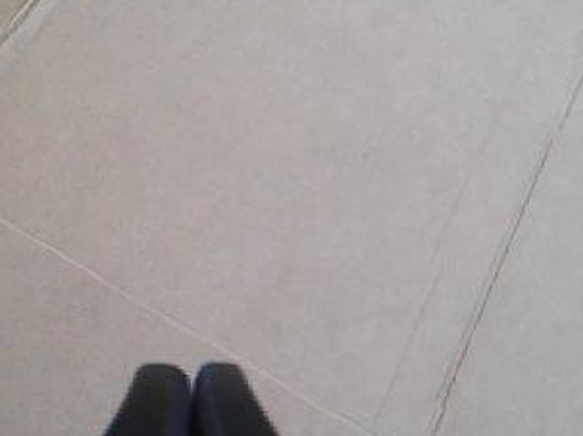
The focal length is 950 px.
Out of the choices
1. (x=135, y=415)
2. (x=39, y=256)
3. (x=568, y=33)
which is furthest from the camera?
(x=568, y=33)

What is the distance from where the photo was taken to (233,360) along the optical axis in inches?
11.55

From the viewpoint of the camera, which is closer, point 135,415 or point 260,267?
point 135,415

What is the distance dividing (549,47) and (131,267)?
0.605 feet

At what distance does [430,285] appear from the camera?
1.048 feet

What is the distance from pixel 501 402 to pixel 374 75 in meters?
0.122

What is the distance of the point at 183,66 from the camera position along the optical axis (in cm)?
33.3

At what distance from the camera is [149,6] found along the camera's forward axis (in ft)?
1.115

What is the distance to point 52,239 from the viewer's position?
0.295 meters

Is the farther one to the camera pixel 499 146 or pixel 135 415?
pixel 499 146

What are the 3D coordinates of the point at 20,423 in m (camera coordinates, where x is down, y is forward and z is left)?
(0.060, 0.270, 0.078)

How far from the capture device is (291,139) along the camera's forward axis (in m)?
0.330

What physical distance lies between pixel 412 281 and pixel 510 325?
0.034 meters

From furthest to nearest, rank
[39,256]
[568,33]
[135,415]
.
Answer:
1. [568,33]
2. [39,256]
3. [135,415]

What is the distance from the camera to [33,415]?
0.893ft

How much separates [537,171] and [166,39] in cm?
13.9

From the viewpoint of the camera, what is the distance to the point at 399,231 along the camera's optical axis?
325 mm

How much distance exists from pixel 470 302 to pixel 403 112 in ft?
0.237

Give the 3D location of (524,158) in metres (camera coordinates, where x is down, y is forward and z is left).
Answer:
(-0.021, 0.350, -0.082)

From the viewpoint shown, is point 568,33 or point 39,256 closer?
point 39,256

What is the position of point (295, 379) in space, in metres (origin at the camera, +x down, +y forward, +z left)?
(0.049, 0.295, -0.001)

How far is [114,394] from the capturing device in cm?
28.0

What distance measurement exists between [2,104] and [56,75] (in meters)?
0.022
